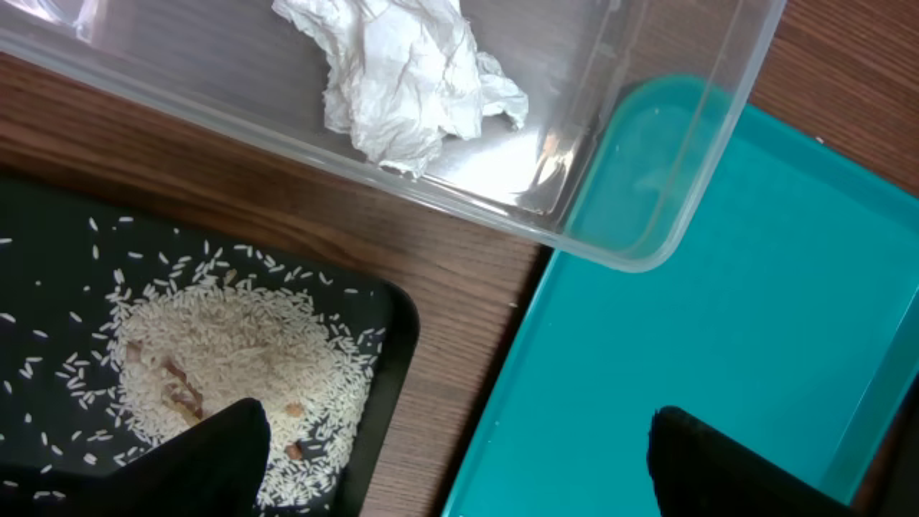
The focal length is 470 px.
(1) Horizontal and vertical move so the jaws point at the white napkin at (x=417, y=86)? [inches]
Solution: left 0.8 inches and up 1.9 inches
(2) fingertips to the black tray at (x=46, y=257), forward component along the gripper's pointing direction only? [inches]
Solution: 5.2 inches
(3) What's the distance to the white napkin from the camera position? [inches]
Solution: 8.4 inches
(4) Need the left-right offset of the black tray wrt the fingertips. [inches]
Solution: left 8.0 inches
